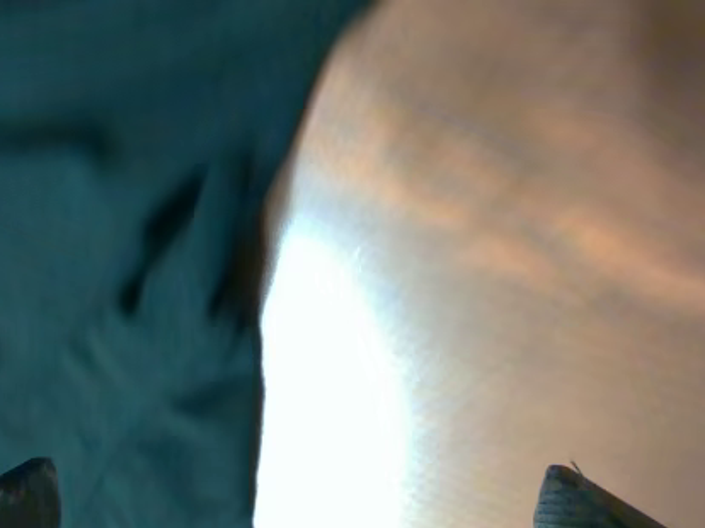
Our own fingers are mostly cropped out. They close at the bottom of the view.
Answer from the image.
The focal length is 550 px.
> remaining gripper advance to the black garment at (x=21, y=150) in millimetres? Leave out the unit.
138
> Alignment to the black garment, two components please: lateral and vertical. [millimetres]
left: 104, then up: 38
